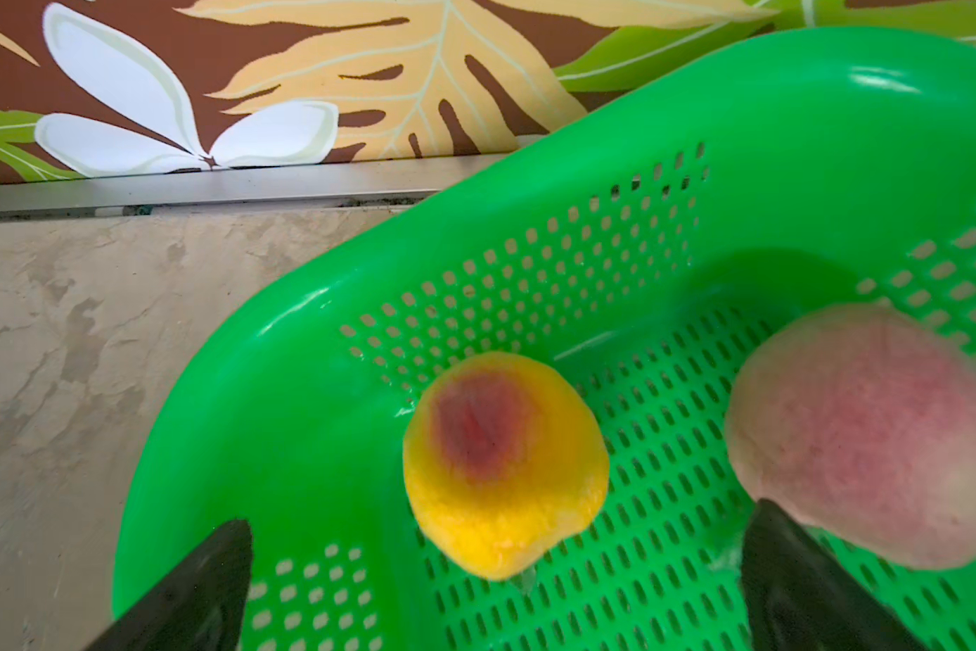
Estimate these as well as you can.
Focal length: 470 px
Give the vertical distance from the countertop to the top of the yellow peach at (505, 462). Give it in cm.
6.9
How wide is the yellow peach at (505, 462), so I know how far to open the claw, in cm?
6.4
